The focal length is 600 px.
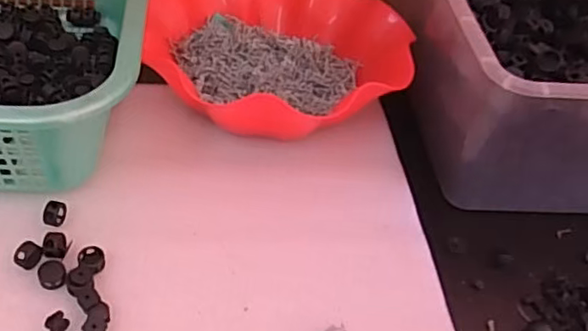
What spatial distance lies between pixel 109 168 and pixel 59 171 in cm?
4.2

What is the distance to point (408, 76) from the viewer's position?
46.4cm

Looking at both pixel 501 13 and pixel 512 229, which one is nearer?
pixel 512 229

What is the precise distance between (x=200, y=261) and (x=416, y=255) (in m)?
0.149

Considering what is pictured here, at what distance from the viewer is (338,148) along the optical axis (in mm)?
483

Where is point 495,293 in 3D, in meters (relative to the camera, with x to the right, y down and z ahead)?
(0.139, 0.089, 0.436)

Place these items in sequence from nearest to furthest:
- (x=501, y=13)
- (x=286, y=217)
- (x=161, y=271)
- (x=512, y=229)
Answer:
(x=161, y=271)
(x=286, y=217)
(x=512, y=229)
(x=501, y=13)

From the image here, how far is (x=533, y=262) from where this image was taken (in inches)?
18.10

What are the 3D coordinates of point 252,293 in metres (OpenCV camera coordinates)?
(-0.028, 0.083, 0.393)

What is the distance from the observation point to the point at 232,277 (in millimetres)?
398

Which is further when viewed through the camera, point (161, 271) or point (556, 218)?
point (556, 218)

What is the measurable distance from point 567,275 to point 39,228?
37.1 centimetres

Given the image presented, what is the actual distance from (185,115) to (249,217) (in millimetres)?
113

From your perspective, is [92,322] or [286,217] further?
[286,217]

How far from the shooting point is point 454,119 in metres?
0.454

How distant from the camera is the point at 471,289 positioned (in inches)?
17.16

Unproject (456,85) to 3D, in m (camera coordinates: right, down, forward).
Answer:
(0.116, -0.058, 0.452)

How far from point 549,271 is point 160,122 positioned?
1.024 feet

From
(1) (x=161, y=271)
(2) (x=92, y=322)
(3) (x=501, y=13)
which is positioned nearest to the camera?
(2) (x=92, y=322)

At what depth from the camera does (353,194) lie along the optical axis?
0.458 metres

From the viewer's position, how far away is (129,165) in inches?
17.58

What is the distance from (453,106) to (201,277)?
8.74 inches

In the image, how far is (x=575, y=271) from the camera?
46.0 centimetres
